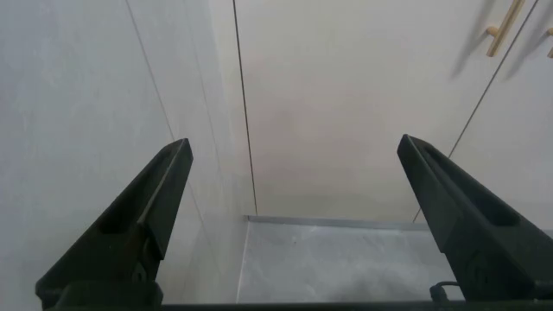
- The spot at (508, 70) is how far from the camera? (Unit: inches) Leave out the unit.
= 16.6
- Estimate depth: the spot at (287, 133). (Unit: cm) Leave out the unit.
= 51.0
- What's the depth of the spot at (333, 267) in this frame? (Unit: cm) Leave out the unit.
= 71.1
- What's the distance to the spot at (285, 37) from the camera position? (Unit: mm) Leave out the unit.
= 400
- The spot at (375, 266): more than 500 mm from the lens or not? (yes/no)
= yes
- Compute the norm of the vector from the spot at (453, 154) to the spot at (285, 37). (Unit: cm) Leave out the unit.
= 39.4
